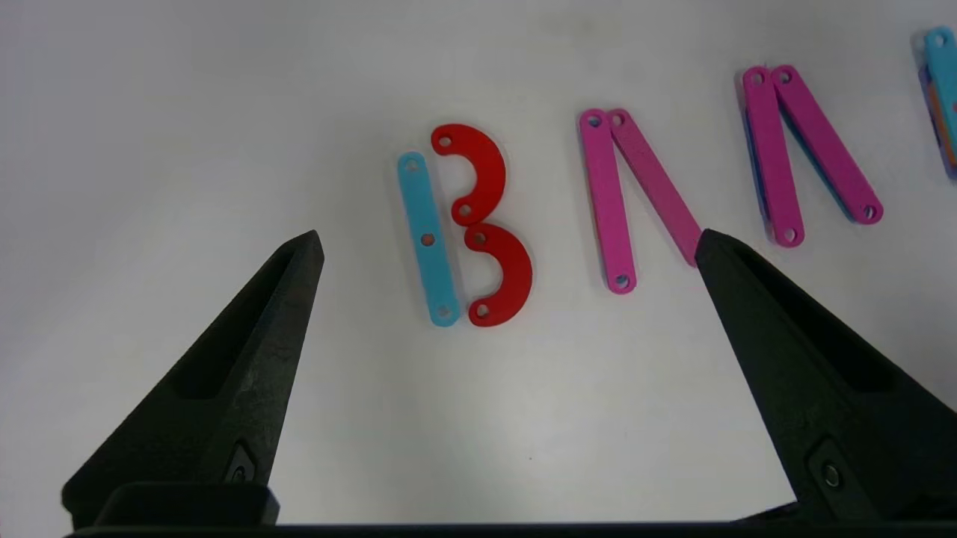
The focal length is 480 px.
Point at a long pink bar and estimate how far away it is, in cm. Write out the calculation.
Location: (772, 159)
Endpoints: (753, 67), (790, 247)
Apparent span = √((790 − 753)² + (247 − 67)²) = 184 px
True span ≈ 13.0 cm
Distance from the camera = focal length × true span / apparent span = 480 × 13.0 / 184 = 33.9 cm
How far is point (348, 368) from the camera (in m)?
0.332
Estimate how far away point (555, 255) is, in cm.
33.9
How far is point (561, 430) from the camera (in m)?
0.334
